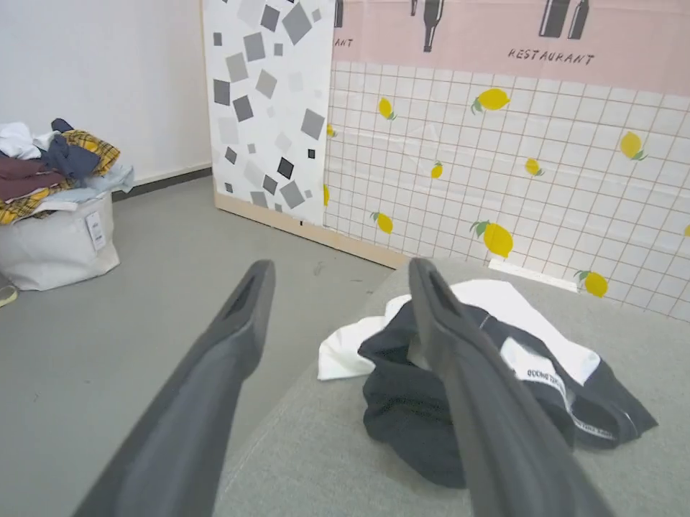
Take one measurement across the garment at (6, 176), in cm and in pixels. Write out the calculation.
Physical size: about 10.9 cm
Edge pixels: (3, 200), (10, 158)
Apparent size = sqrt((10 - 3)^2 + (200 - 158)^2) = 43 px
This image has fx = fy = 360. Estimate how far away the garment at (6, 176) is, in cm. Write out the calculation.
Depth = focal length * physical size / apparent size = 360 * 10.9 / 43 = 91.3 cm
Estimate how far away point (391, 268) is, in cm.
121.8
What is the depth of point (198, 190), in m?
1.805
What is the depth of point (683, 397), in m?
0.315
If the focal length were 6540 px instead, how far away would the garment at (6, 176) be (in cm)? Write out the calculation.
Depth = focal length * physical size / apparent size = 6540 * 10.9 / 43 = 1657.8 cm
